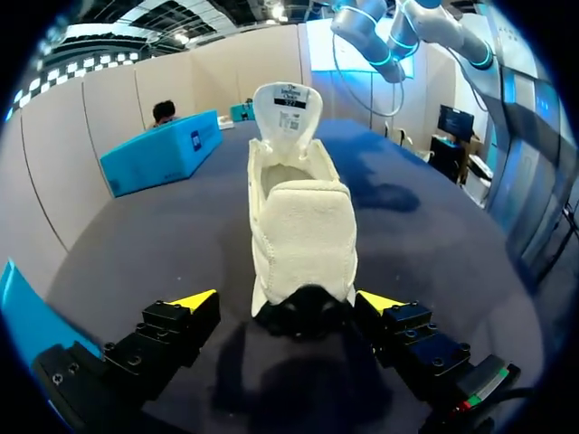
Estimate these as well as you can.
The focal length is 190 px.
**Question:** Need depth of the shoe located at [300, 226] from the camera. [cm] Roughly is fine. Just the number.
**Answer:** 9

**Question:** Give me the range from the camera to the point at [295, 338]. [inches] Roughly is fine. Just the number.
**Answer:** 5

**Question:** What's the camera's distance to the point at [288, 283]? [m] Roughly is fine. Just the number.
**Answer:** 0.10

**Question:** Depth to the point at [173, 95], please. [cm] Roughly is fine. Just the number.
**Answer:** 177

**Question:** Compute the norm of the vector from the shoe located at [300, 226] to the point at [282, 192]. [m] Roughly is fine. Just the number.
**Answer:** 0.02

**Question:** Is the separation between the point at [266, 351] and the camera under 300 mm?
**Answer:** Yes.

